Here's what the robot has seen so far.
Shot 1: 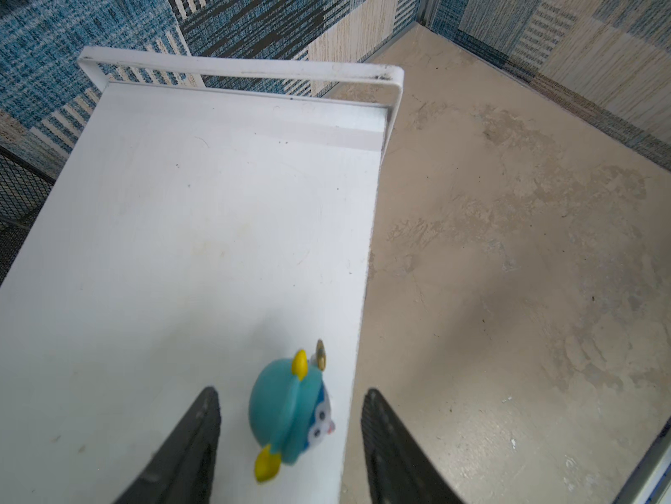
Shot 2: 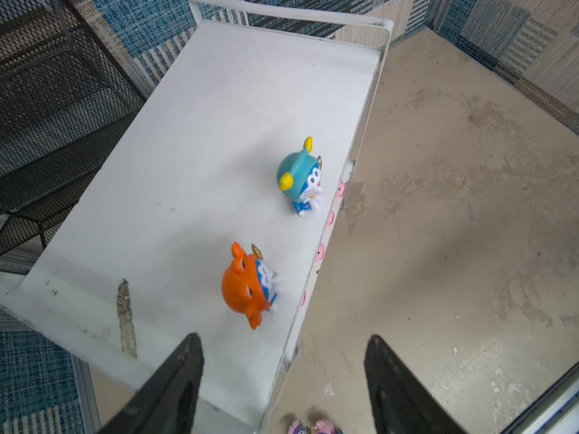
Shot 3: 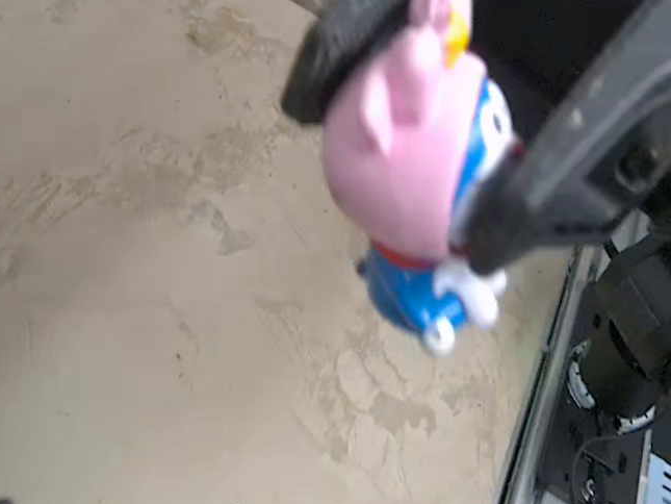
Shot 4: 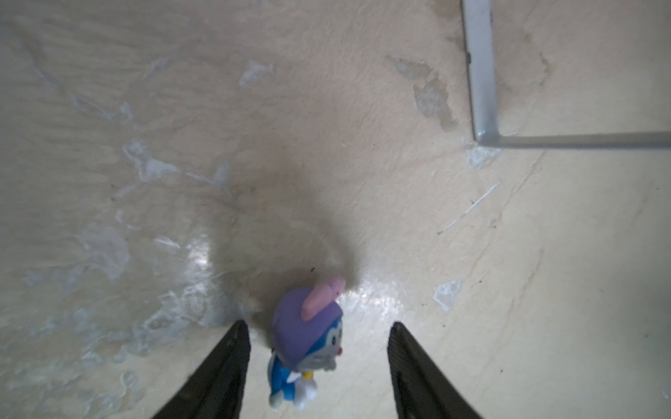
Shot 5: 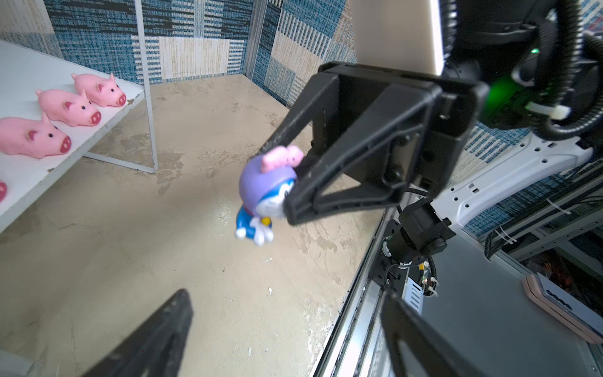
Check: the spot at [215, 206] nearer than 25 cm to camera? no
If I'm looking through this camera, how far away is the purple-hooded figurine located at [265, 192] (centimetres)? Around 9.0 cm.
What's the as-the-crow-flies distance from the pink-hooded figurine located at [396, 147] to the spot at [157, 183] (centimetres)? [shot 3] Straight line: 51.2 cm.
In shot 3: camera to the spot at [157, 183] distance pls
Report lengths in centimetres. Looks like 57.8 cm.
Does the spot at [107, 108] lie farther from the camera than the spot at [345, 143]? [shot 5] yes
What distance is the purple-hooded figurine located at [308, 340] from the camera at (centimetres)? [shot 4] About 8.0 cm from the camera.
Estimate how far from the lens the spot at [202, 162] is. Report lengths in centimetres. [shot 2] It's 19.9 cm away.
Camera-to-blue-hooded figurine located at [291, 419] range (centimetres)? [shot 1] Close to 8.3 cm.
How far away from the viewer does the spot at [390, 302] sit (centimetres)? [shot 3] Roughly 10.7 cm.
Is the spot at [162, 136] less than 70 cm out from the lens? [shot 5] yes
